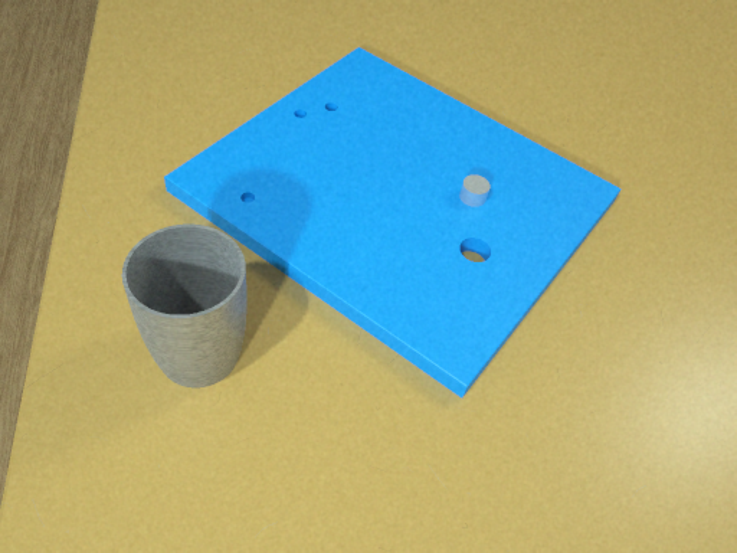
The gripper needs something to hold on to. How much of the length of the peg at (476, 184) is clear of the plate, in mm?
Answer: Approximately 10 millimetres
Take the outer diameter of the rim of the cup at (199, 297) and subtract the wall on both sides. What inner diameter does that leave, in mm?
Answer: Approximately 43 millimetres
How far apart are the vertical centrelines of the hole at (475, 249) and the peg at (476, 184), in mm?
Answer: Approximately 38 millimetres
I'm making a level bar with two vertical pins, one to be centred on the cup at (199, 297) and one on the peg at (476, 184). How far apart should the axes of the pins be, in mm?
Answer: Approximately 169 millimetres
